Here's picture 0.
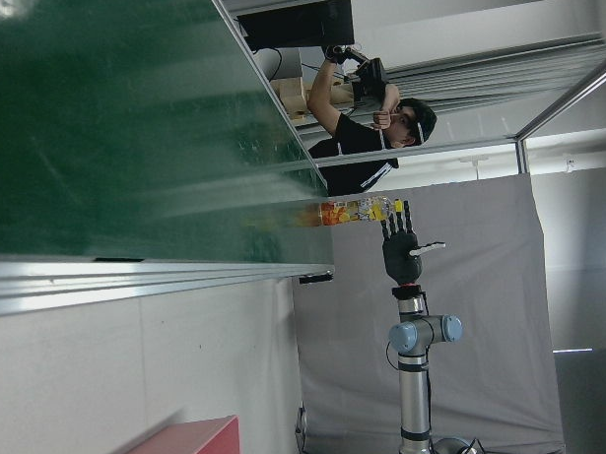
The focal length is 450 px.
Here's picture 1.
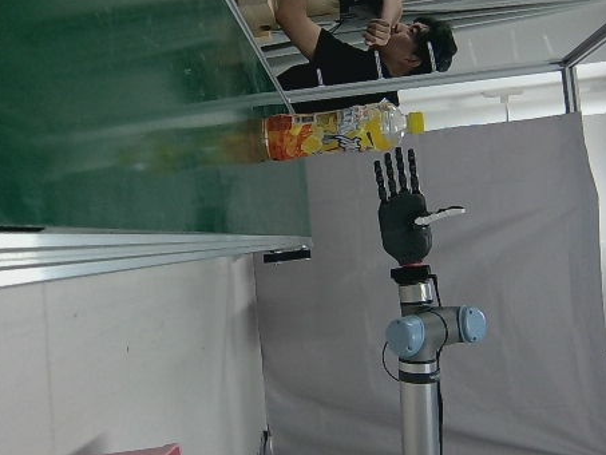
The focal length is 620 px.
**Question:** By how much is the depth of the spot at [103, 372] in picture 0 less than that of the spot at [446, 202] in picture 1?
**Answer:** 1.206 m

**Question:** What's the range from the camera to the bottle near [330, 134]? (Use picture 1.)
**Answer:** Approx. 0.896 m

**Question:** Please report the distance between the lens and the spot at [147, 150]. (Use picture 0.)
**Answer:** Approx. 0.261 m

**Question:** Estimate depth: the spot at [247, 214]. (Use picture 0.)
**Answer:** Approx. 0.480 m

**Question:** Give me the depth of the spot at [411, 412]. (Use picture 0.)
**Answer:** Approx. 1.230 m

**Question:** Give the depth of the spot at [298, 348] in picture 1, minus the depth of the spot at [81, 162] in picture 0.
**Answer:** 1.573 m

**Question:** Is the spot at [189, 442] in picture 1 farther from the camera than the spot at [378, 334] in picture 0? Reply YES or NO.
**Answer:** NO

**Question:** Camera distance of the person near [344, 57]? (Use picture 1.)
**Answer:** Approx. 1.986 m

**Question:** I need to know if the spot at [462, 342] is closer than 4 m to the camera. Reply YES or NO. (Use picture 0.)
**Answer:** YES

